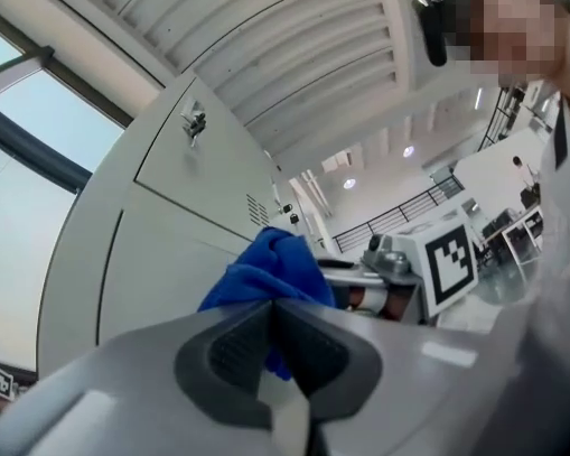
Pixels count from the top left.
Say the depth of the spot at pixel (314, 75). Around 46.5 inches.
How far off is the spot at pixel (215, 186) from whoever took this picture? Around 8.4 inches.
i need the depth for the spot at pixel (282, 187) Around 22.9 inches.
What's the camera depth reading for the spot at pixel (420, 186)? Around 204.7 inches.
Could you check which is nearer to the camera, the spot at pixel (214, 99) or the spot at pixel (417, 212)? The spot at pixel (214, 99).
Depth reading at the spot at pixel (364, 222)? Around 247.3 inches.
